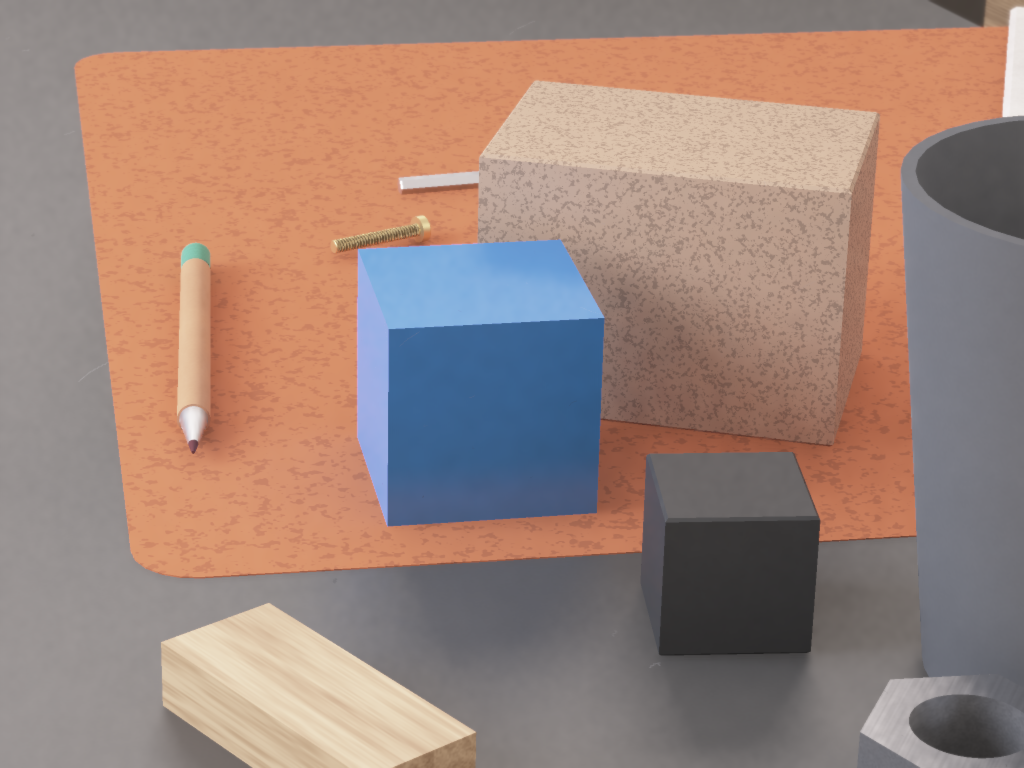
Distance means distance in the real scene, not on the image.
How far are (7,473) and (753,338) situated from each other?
185mm

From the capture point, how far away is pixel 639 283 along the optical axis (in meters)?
0.73

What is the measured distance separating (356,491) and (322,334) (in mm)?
96

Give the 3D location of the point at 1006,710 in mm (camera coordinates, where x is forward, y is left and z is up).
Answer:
(579, -97, -64)

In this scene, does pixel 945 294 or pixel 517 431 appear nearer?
pixel 945 294

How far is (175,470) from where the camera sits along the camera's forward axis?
2.335 feet

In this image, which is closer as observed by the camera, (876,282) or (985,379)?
(985,379)

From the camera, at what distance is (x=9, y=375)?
2.500 ft

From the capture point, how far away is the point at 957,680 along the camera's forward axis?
586mm

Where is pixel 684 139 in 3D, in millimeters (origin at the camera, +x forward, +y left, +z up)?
(736, -43, 61)

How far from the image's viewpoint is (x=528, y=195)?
0.72 meters

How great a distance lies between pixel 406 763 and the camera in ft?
1.85

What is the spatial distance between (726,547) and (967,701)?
2.66 inches

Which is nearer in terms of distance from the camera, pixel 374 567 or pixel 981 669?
pixel 981 669

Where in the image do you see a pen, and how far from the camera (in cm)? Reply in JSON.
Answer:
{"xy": [194, 344], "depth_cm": 76.1}

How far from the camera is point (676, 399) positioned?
73.6cm

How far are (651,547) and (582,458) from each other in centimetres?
5.1

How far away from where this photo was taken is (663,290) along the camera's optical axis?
2.381 feet

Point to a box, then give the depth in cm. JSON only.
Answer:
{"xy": [700, 247], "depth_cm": 71.9}
